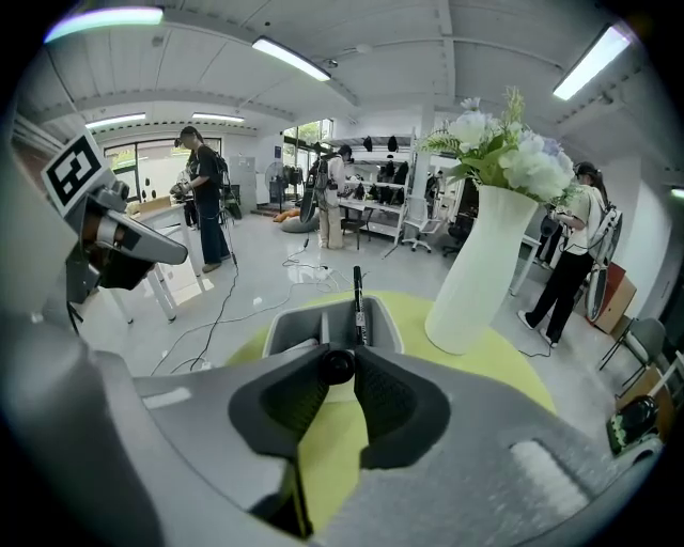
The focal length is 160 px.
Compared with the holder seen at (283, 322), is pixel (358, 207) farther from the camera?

yes

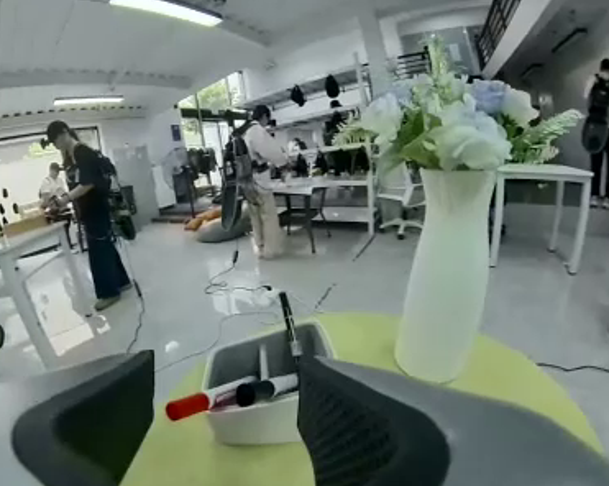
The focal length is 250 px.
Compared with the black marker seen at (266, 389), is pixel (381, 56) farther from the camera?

yes

